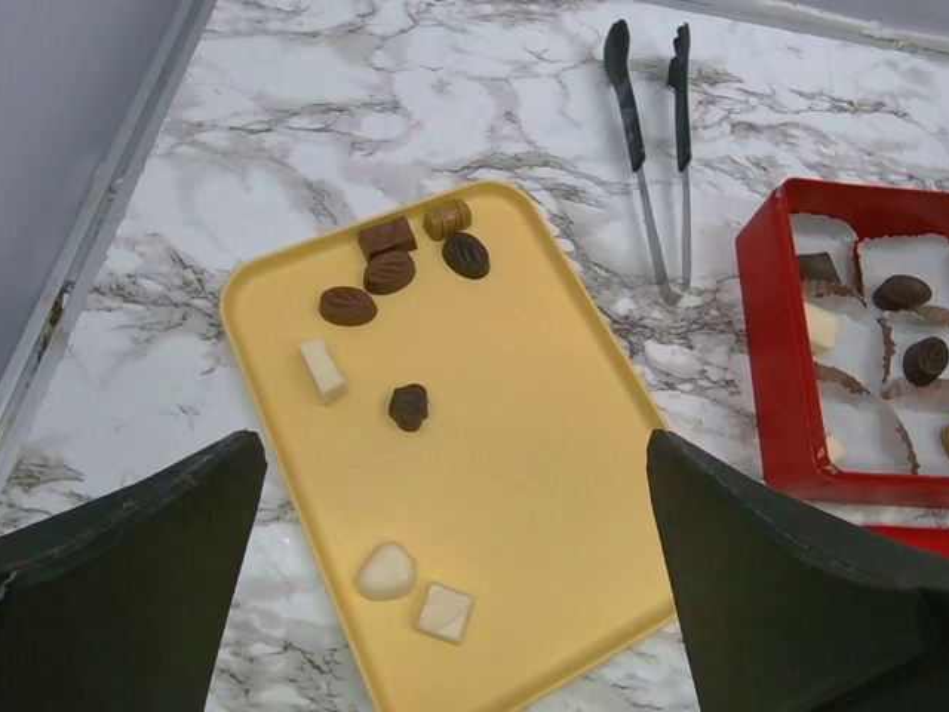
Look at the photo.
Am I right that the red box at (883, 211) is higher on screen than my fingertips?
Yes.
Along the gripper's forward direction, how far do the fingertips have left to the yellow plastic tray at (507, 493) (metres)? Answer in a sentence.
The approach-axis offset between the TCP and the yellow plastic tray at (507, 493) is 0.106 metres.
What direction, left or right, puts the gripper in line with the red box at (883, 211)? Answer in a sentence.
Measured against the claw, the red box at (883, 211) lies right.
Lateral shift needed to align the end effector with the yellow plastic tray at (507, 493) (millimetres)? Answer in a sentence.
Centering the tool tip on the yellow plastic tray at (507, 493) calls for a sideways translation of 22 millimetres right.
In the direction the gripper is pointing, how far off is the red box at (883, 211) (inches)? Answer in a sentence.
Moving straight along its axis, the tool tip reaches the level of the red box at (883, 211) after 11.1 inches.
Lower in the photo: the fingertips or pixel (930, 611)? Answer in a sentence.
Pixel (930, 611) is lower in the photo.
